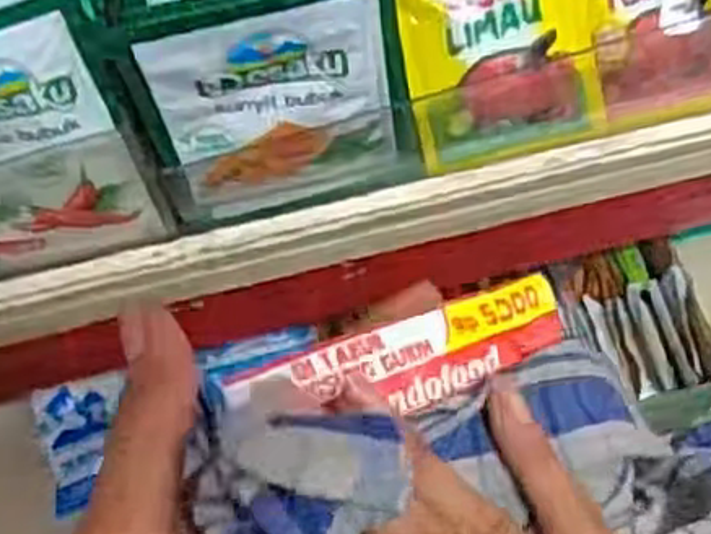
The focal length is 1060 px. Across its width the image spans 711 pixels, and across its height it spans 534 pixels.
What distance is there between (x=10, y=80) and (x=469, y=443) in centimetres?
16.4

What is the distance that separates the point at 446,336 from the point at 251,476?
0.10 meters

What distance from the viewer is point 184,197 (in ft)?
1.18

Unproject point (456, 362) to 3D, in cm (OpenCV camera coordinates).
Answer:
(3.0, 2.8, 31.2)

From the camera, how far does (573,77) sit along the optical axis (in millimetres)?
367

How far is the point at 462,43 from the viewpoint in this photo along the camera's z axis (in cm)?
36.4

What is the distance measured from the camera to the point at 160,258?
375 mm

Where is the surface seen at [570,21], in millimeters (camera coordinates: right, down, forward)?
(75, -85, 364)

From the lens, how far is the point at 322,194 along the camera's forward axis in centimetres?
37.2

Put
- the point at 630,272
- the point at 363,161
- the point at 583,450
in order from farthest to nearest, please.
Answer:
the point at 630,272 > the point at 363,161 > the point at 583,450

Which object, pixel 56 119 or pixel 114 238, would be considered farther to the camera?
pixel 114 238

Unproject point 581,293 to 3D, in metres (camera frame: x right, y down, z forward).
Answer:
(0.154, 0.018, 0.711)

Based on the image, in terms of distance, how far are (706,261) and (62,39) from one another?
60.8 centimetres

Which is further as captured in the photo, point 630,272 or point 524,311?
point 630,272

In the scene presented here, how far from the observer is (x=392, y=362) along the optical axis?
11.89 inches

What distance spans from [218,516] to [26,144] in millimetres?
144

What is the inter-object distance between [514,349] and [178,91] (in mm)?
128

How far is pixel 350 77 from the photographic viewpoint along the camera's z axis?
12.77 inches

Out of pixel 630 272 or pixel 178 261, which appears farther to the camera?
pixel 630 272

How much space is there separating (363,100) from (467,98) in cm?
5.0

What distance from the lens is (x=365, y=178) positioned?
0.37 m

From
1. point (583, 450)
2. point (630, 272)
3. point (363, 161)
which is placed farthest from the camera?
point (630, 272)

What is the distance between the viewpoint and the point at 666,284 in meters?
0.70
